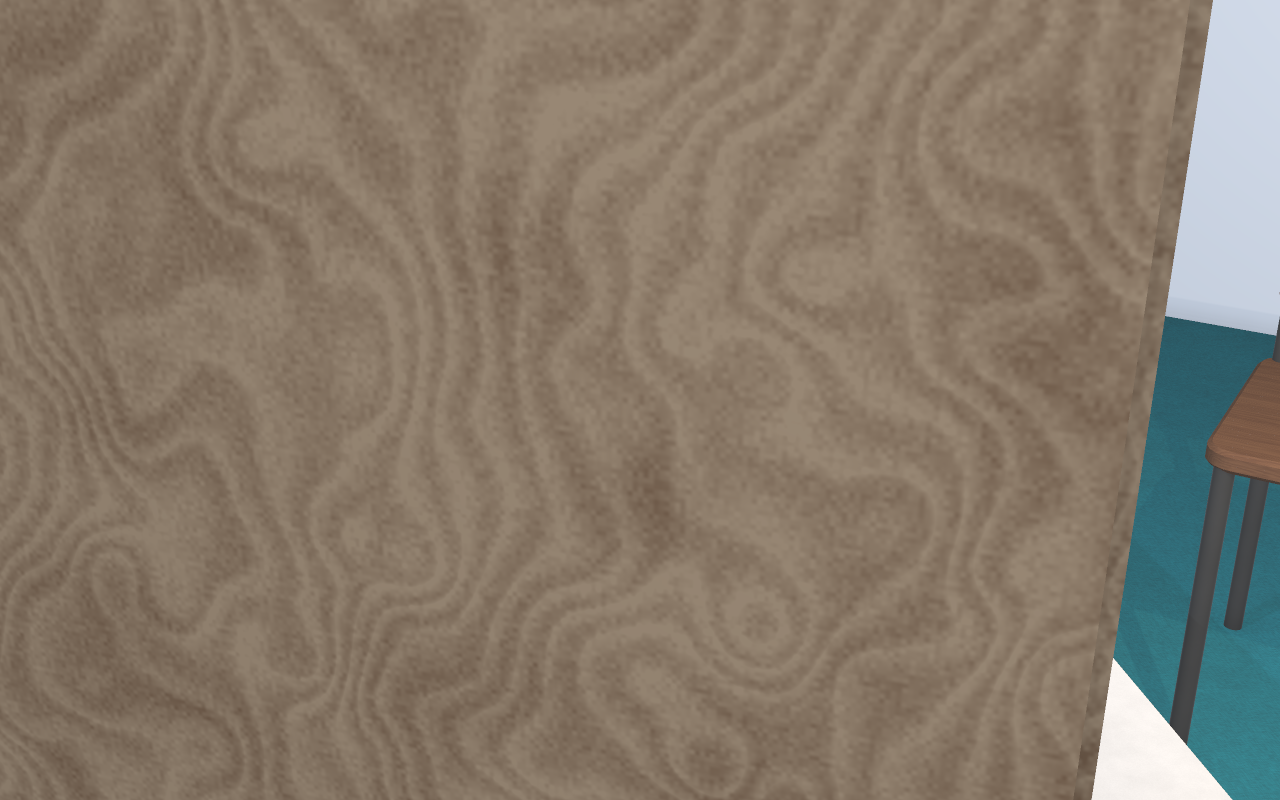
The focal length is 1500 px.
estimated 3D distance, the surface at (1108, 245) to the surface at (730, 789)	0.136m
the surface at (730, 789) or the surface at (1108, 245) nearer camera	the surface at (1108, 245)
the surface at (447, 475) to the surface at (151, 549) straight line	0.079m
